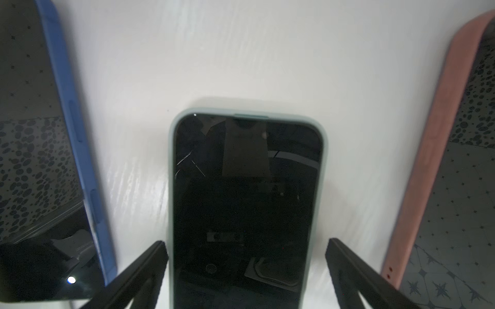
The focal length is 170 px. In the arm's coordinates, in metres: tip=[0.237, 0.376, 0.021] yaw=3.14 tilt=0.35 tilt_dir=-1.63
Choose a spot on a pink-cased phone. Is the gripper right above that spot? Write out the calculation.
Pink-cased phone: pixel (433, 174)
Where the gripper would land: (246, 249)
Error right in the picture ≈ 0.093 m
Error up in the picture ≈ 0.041 m
Picture right, in the arm's axes = (cos(yaw), sin(yaw)) = (cos(3.14), sin(3.14)) = (-1.000, 0.002)
Picture up, in the arm's axes = (-sin(yaw), cos(yaw)) = (-0.002, -1.000)
Move = error right · picture right + error up · picture up = 0.093 · (-1.000, 0.002) + 0.041 · (-0.002, -1.000) = (-0.093, -0.041) m
New position = tip + move = (0.237, 0.376) + (-0.093, -0.041) = (0.144, 0.335) m
Distance to move = √((-0.093)² + (-0.041)²) = 0.102 m
Lined up (within 0.02 m)? 0.102 ≥ 0.02, so no
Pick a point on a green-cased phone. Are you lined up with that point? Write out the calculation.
Green-cased phone: pixel (246, 187)
Where the gripper would land: (246, 249)
Error right in the picture ≈ 0.001 m
Error up in the picture ≈ 0.035 m
Picture right, in the arm's axes = (cos(yaw), sin(yaw)) = (cos(3.14), sin(3.14)) = (-1.000, 0.002)
Picture up, in the arm's axes = (-sin(yaw), cos(yaw)) = (-0.002, -1.000)
Move = error right · picture right + error up · picture up = 0.001 · (-1.000, 0.002) + 0.035 · (-0.002, -1.000) = (-0.001, -0.035) m
New position = tip + move = (0.237, 0.376) + (-0.001, -0.035) = (0.236, 0.341) m
Distance to move = √((-0.001)² + (-0.035)²) = 0.035 m
Lined up (within 0.02 m)? 0.035 ≥ 0.02, so no
